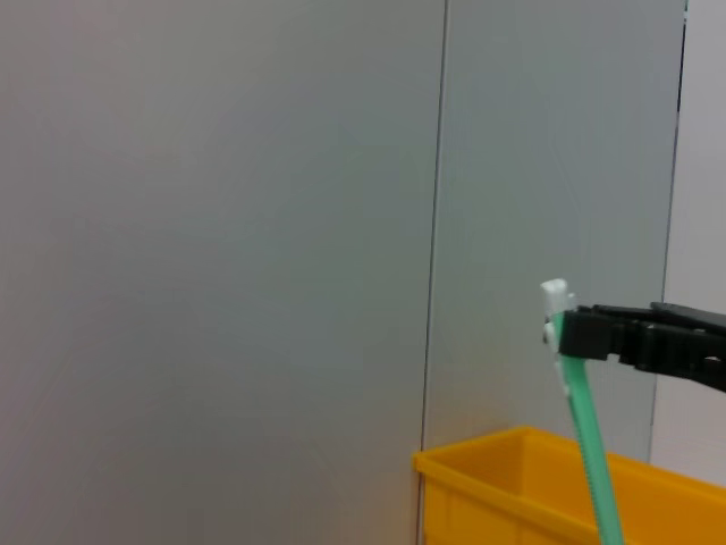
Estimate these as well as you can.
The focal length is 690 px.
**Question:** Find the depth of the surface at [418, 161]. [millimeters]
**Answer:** Approx. 487 mm

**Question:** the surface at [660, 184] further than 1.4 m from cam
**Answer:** No

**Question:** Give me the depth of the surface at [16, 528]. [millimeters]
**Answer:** Approx. 330 mm

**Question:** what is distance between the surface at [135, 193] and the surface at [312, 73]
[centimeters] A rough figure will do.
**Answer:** Approx. 13 cm

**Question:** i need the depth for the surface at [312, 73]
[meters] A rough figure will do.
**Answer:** Approx. 0.42 m

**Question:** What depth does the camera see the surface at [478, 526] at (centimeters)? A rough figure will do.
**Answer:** Approx. 47 cm

